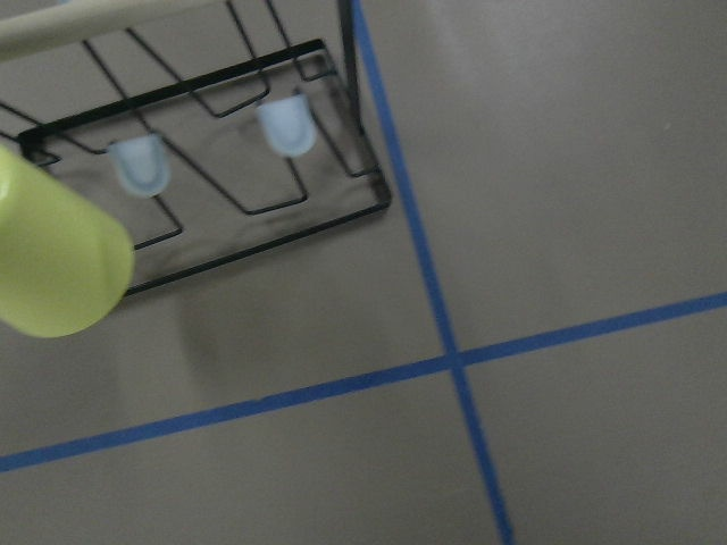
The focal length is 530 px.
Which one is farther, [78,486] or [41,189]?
[78,486]

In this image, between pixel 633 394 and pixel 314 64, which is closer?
pixel 633 394

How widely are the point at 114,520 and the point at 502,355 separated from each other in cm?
27.7

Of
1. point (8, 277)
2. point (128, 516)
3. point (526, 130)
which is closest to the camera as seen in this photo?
point (8, 277)

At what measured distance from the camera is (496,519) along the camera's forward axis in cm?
34.2

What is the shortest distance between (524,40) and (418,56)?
0.265 feet

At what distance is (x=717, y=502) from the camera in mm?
344

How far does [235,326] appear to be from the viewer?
1.183 ft

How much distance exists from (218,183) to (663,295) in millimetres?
322

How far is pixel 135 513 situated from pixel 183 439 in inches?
2.16

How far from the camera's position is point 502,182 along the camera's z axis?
0.377m

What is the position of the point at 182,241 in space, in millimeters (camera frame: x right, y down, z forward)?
(-126, -23, 368)

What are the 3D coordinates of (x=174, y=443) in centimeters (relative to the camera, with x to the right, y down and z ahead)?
(-12.5, 11.2, 34.9)

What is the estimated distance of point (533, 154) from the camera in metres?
0.381

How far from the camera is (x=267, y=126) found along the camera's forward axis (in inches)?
8.56

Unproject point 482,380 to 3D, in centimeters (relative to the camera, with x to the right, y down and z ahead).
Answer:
(8.0, 7.2, 35.6)

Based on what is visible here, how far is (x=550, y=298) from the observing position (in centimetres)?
36.4

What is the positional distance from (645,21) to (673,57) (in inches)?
1.38

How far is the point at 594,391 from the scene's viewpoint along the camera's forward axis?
0.355 metres

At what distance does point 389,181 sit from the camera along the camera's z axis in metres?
0.377

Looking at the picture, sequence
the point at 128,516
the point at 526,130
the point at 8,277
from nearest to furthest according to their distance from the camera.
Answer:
the point at 8,277, the point at 128,516, the point at 526,130

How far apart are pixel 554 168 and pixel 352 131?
0.148m

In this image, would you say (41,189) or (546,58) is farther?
(546,58)
